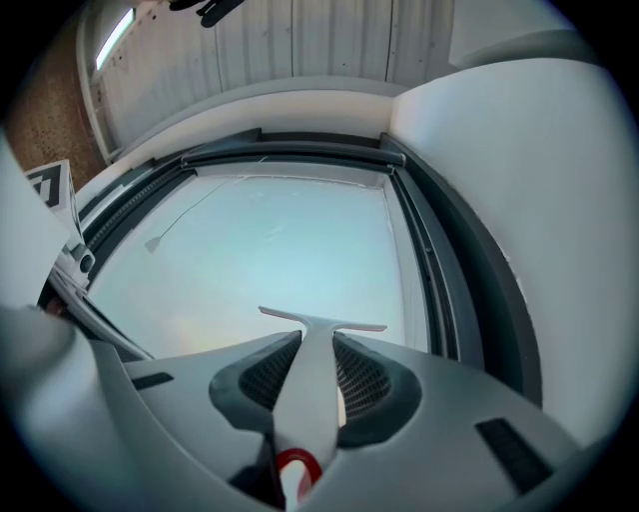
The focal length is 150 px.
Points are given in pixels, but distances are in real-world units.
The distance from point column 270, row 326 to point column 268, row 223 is 0.210 metres.
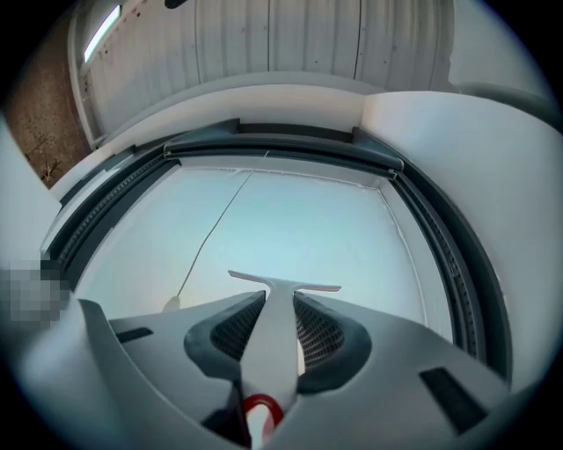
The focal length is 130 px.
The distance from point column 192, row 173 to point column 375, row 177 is 0.626 metres.
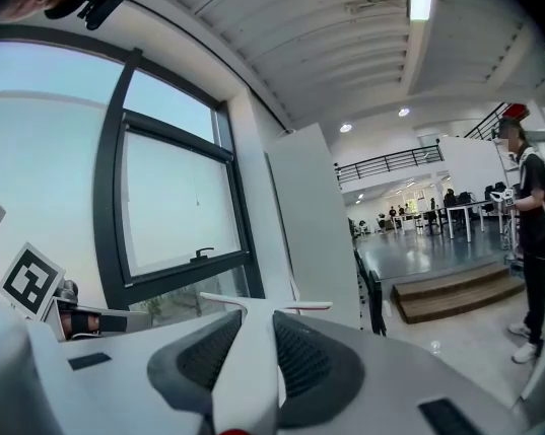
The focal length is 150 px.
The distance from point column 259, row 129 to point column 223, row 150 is 0.361 metres.
